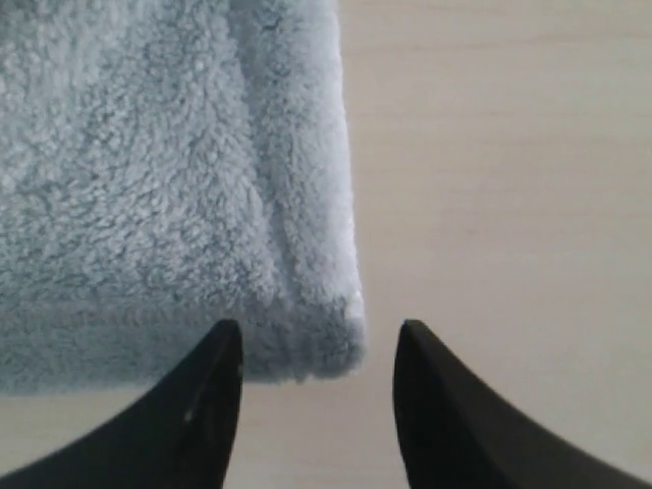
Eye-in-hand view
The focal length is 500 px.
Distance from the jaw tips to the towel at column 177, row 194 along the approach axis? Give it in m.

roughly 0.016 m

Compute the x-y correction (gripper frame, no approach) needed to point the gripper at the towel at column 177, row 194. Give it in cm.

left 3.5 cm, up 3.5 cm

